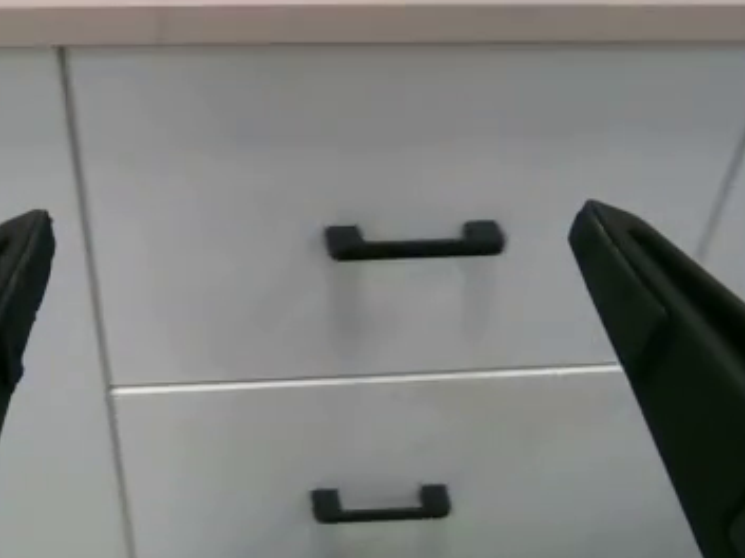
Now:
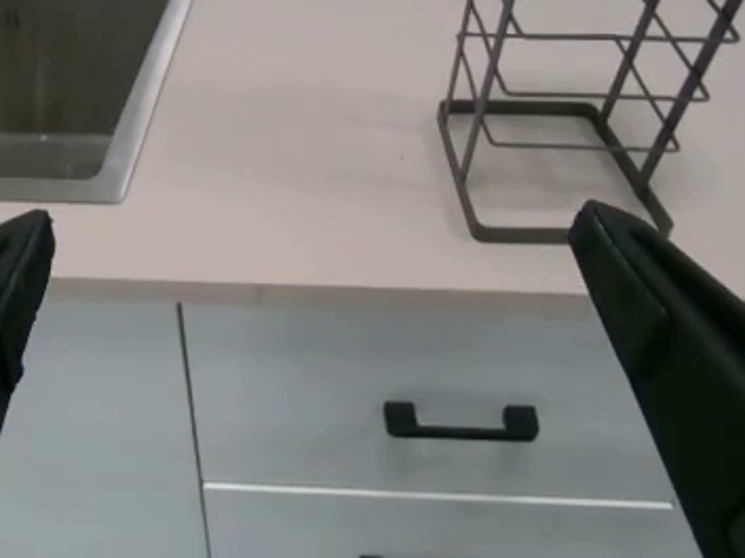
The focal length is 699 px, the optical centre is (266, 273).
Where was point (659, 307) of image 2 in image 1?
on the gripper
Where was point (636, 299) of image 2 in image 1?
on the gripper
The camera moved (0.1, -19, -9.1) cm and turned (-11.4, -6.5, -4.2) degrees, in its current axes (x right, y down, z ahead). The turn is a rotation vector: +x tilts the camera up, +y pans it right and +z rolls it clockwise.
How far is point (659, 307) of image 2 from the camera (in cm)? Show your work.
Match in image 1: it moves with the camera, so can't triangulate
Depth ≈ 10.1 cm
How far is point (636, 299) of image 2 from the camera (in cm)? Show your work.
Match in image 1: it moves with the camera, so can't triangulate
Depth ≈ 10.7 cm
